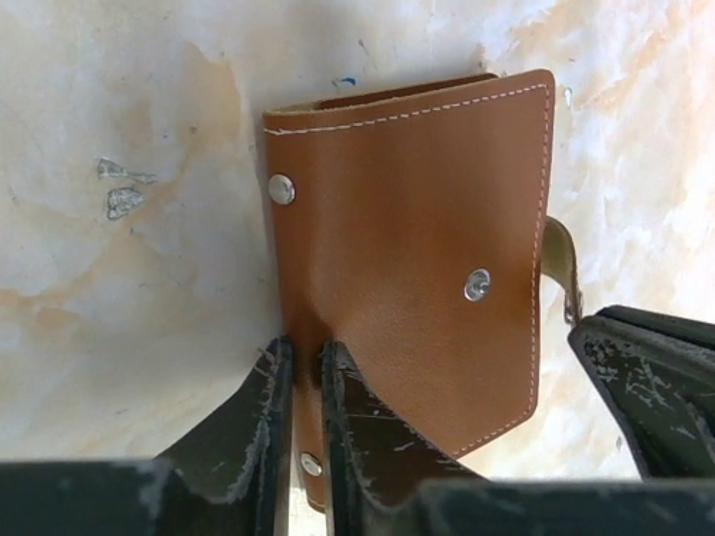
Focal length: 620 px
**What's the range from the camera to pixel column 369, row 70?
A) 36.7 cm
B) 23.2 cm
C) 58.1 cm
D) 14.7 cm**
D)

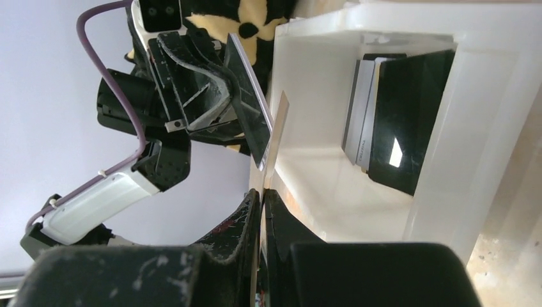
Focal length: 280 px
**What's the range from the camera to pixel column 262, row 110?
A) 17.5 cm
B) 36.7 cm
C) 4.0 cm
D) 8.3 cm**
A)

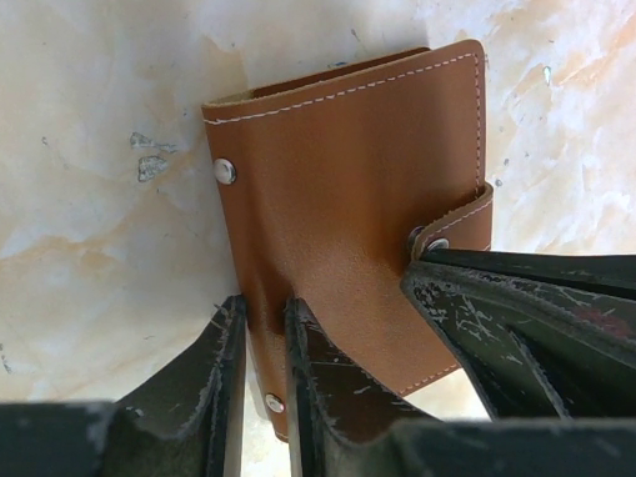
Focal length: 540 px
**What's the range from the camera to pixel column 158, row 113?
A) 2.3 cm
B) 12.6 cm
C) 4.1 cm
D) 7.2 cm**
B)

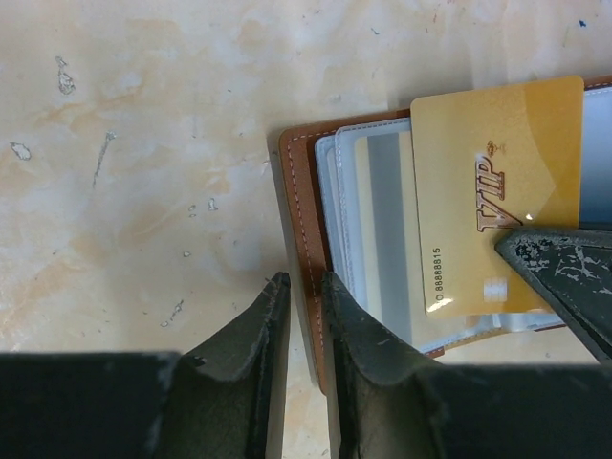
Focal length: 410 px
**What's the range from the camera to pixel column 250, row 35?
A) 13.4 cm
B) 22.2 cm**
A)

